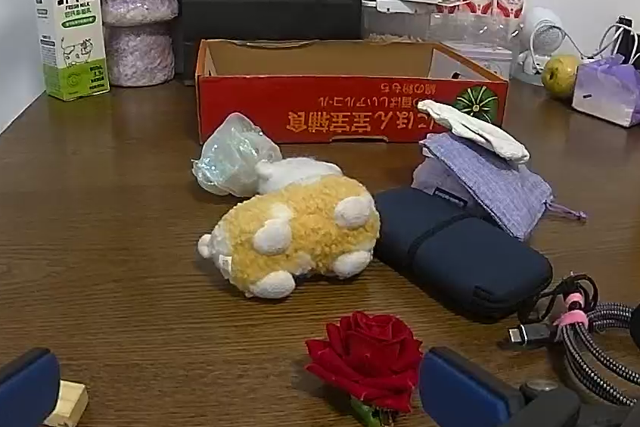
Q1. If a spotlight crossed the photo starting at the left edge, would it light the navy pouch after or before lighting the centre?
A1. After

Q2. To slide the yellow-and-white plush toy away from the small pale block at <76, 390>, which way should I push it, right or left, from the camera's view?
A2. Right

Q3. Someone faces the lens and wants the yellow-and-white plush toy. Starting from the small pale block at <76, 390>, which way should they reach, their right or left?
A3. Left

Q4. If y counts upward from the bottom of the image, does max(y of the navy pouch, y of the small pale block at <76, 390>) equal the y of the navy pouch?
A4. Yes

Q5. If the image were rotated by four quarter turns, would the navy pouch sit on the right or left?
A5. Right

